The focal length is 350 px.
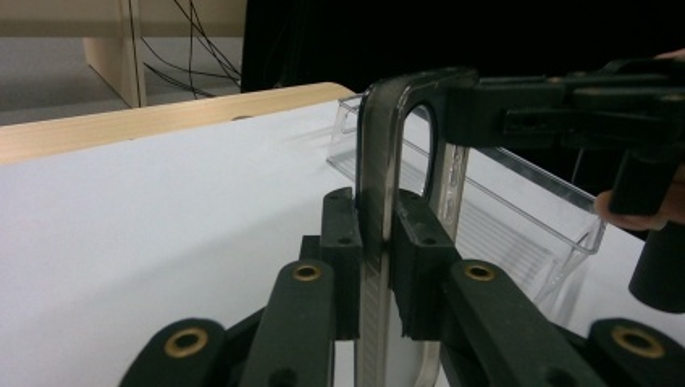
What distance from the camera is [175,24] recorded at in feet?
4.903

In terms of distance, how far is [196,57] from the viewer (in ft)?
6.836

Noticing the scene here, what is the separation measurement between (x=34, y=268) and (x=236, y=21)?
5.561 feet

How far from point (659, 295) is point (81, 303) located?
31.2 cm

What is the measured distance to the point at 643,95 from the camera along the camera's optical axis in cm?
11.8

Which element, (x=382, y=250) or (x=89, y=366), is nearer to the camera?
(x=382, y=250)

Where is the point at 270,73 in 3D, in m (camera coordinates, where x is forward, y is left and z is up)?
(1.571, 0.322, 0.542)

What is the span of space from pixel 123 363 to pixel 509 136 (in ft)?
0.734

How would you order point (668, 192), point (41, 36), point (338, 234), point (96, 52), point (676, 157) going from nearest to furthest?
1. point (338, 234)
2. point (676, 157)
3. point (668, 192)
4. point (41, 36)
5. point (96, 52)

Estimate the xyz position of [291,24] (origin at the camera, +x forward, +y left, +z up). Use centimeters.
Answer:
(139.3, 20.2, 67.5)

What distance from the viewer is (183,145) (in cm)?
35.9

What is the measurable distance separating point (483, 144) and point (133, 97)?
1793 millimetres

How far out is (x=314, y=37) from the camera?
4.411ft

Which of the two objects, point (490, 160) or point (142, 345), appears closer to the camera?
point (142, 345)

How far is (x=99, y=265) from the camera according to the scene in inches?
9.13

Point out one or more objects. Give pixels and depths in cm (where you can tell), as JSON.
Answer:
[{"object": "clear tray", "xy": [500, 210]}, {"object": "case", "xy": [380, 162], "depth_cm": 8.5}]

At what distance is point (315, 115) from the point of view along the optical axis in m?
0.486

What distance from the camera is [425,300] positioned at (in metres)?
0.070
